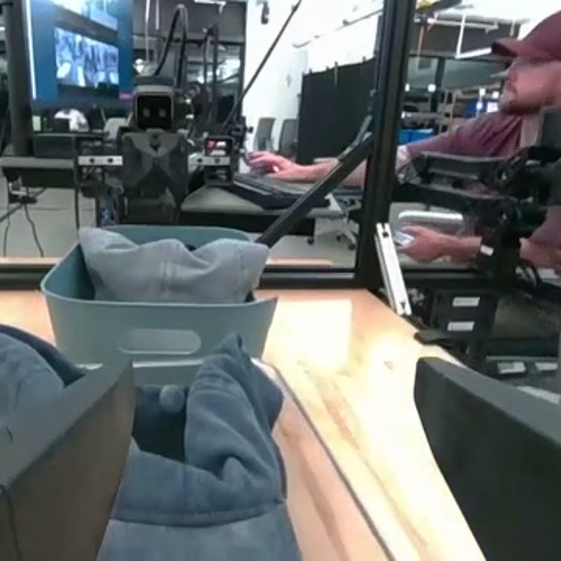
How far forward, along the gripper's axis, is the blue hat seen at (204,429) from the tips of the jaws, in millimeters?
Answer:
103 millimetres.
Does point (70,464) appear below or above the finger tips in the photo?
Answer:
Below.
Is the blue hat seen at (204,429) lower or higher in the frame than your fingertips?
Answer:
Lower.
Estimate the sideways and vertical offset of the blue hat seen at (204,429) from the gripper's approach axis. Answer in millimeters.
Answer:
19 millimetres left / 89 millimetres down.
